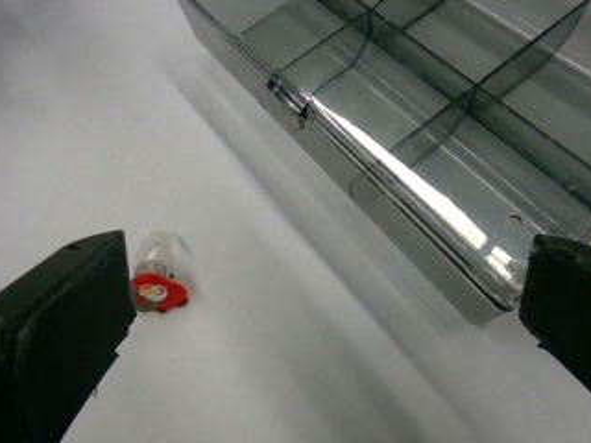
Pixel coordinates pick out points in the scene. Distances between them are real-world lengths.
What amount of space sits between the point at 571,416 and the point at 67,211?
0.22 m

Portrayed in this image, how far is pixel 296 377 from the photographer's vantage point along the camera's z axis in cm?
14.6

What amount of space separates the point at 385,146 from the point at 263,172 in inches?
2.16

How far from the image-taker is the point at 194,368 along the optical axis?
0.501ft

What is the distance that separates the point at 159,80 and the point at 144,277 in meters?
0.12

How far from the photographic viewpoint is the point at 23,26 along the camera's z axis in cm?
25.2

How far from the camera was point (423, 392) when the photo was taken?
0.14 metres

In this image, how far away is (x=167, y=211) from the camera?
0.18m

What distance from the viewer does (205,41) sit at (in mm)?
194

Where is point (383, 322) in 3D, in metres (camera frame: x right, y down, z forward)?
(0.032, 0.037, 0.148)

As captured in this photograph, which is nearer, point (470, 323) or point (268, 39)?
point (470, 323)

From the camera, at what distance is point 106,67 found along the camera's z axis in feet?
0.74

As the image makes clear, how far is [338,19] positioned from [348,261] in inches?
5.15

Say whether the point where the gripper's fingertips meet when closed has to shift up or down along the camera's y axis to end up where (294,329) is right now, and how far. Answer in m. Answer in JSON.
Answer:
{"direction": "down", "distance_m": 0.035}

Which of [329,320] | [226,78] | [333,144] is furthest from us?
[226,78]

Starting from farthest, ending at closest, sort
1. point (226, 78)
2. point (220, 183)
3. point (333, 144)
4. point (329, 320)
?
point (226, 78)
point (220, 183)
point (329, 320)
point (333, 144)

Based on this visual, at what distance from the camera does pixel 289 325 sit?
0.15 m

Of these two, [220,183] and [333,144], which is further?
[220,183]

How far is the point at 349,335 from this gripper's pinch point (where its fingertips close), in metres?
0.05

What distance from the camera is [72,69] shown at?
9.03 inches

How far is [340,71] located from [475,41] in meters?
0.06

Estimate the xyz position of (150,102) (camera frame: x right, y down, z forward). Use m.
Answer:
(-0.076, -0.063, 0.209)

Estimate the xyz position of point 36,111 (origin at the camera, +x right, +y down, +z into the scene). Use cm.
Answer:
(-14.5, -6.1, 22.1)

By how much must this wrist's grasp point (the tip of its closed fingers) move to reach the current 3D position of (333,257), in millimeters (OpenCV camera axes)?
(7, 8, 48)

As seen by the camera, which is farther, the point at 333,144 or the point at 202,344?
the point at 202,344

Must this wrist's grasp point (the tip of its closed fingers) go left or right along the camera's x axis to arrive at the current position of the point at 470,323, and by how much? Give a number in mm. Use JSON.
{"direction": "right", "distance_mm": 54}

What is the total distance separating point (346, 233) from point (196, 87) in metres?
0.11
